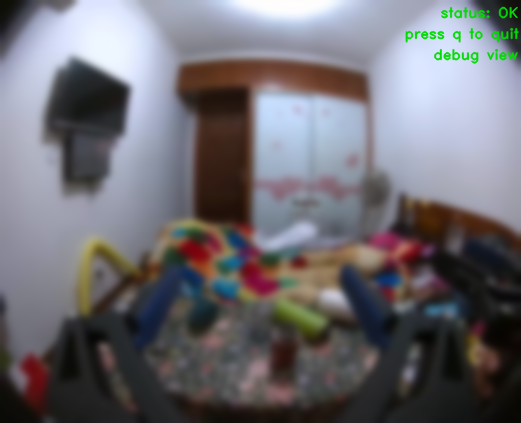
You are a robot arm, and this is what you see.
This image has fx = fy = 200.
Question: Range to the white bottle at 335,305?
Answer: It's roughly 0.48 m from the lens.

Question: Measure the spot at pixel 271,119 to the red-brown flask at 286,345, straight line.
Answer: That's roughly 2.37 m.

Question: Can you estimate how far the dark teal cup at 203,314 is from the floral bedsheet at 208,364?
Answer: Close to 0.14 m.

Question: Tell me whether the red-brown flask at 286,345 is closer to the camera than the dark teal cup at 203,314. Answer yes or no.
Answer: yes

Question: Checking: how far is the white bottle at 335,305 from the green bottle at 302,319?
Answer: Around 0.10 m, point to point.

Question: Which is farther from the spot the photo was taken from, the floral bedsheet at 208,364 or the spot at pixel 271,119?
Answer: The spot at pixel 271,119.

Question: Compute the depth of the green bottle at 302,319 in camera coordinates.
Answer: Roughly 0.45 m.

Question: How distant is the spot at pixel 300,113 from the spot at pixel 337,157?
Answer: I'd say 0.70 m.

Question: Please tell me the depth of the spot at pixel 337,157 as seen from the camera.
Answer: Depth: 2.29 m.

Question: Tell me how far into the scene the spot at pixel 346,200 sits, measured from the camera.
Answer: It's roughly 2.37 m from the lens.

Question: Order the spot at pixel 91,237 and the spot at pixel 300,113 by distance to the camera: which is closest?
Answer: The nearer one is the spot at pixel 91,237.

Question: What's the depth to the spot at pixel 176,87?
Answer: Maybe 2.14 m.

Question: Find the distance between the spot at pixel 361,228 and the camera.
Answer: That's 2.11 m.

